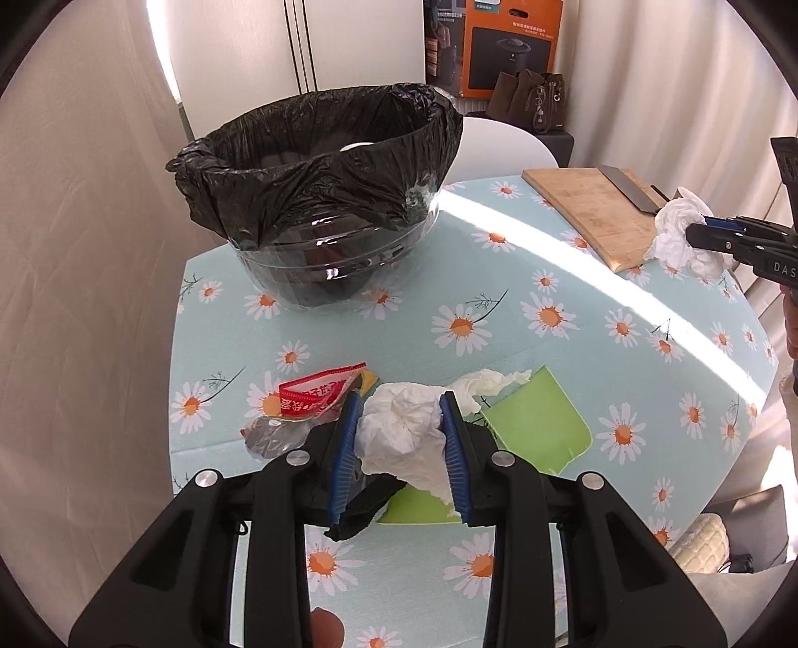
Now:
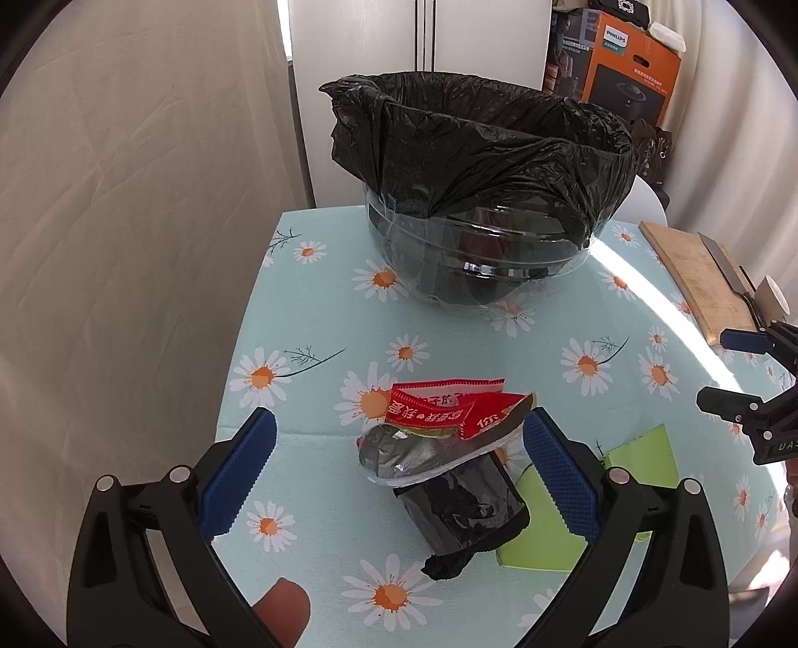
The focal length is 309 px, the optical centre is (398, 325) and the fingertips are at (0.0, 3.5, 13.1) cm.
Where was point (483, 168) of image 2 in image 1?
[272, 202]
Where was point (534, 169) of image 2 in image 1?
[309, 188]
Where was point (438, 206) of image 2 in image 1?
[260, 239]
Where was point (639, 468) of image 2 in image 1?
[528, 418]
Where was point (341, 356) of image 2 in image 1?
[244, 373]
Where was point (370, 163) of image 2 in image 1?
[213, 217]
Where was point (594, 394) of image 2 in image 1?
[471, 352]
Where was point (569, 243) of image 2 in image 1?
[383, 230]
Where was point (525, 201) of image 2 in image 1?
[312, 215]
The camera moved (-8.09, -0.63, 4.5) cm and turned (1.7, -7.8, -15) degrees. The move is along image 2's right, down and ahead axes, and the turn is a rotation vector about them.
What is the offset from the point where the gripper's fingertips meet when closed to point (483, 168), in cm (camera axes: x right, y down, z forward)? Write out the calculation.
Same point in image 1: (272, 202)
Lens distortion: too large to triangulate
Depth by eye ≈ 14.6 cm
Right of the camera ≈ 4.5 cm
Down from the camera ≈ -8.4 cm
Offset = (right, down, depth) - fingertips = (4.5, -8.4, 14.6) - (0.0, 3.5, 13.1) = (4.5, -11.9, 1.5) cm
Would the fingertips close on that exact spot? no
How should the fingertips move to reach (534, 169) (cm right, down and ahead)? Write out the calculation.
Same point in image 1: (309, 188)
Lens distortion: too large to triangulate
Depth by eye ≈ 13.7 cm
Right of the camera ≈ 7.2 cm
Down from the camera ≈ -8.3 cm
Offset = (right, down, depth) - fingertips = (7.2, -8.3, 13.7) - (0.0, 3.5, 13.1) = (7.2, -11.8, 0.6) cm
Would the fingertips close on that exact spot? no
